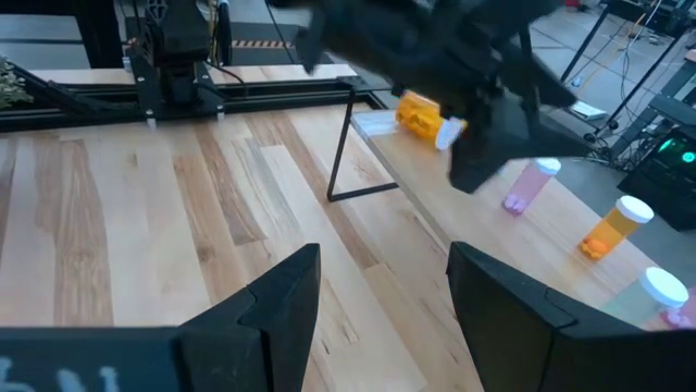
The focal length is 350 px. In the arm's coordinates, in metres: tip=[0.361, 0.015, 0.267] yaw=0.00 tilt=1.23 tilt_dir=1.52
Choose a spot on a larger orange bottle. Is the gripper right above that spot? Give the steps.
Larger orange bottle: pixel (423, 118)
Where the gripper would land: below the picture
Offset right in the picture ~ 0.086 m
Offset up in the picture ~ 0.298 m
Picture right, in the arm's axes = (cos(yaw), sin(yaw)) = (cos(0.00), sin(0.00)) = (1.000, 0.000)
Picture up, in the arm's axes = (-sin(yaw), cos(yaw)) = (0.000, 1.000)
Move = offset right * picture right + offset up * picture up = 0.086 * (1.000, 0.000) + 0.298 * (0.000, 1.000) = (0.086, 0.298) m
Target = tip + move = (0.361, 0.015) + (0.086, 0.298) = (0.447, 0.313) m
Distance to move = sqrt(0.086**2 + 0.298**2) = 0.310 m
Lined up (within 0.02 m)? 0.310 >= 0.02, so no
